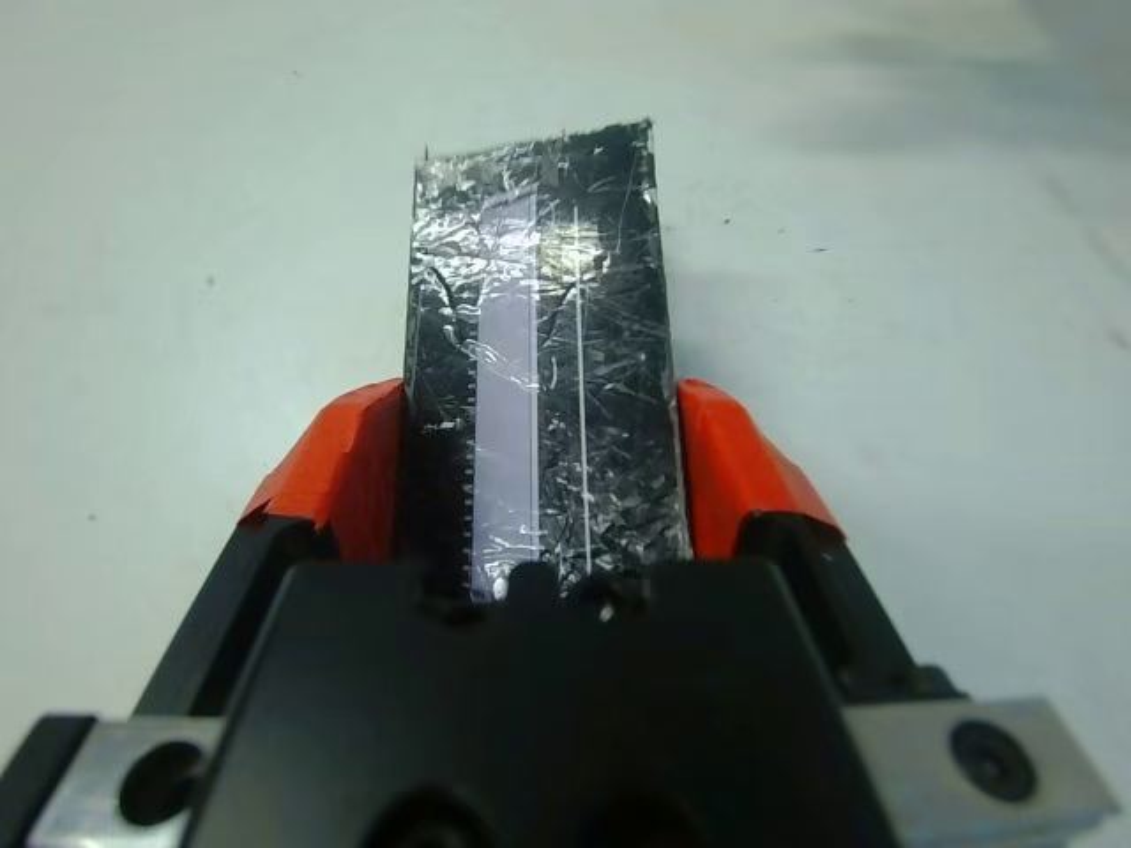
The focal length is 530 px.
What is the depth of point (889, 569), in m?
0.12
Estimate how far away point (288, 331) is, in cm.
17.6
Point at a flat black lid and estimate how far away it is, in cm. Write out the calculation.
Pixel: (539, 338)
Endpoints: (404, 376), (669, 351)
Size in the image = sqrt((669 - 404)^2 + (376 - 351)^2) = 266 px
True size ≈ 6.0 cm
Distance = focal length * true size / size in the image = 530 * 6.0 / 266 = 12.0 cm
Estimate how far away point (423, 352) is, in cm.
12.3
